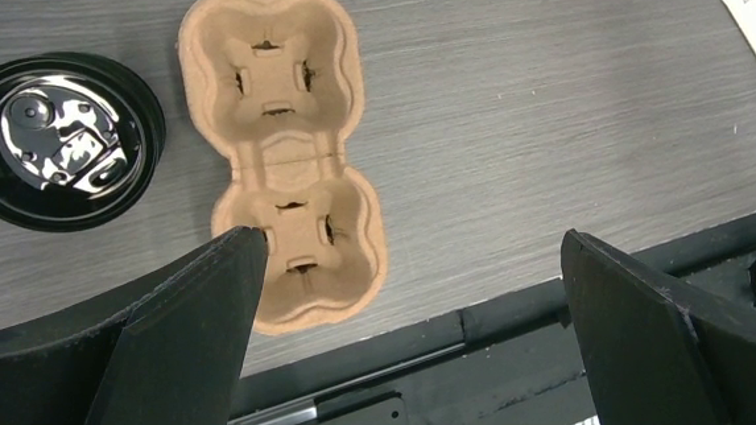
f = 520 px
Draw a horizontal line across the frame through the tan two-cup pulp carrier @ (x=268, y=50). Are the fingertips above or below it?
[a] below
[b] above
[a]
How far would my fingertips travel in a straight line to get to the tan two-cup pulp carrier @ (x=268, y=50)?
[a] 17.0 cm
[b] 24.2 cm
[b]
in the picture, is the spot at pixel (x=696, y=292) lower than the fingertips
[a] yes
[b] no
[a]
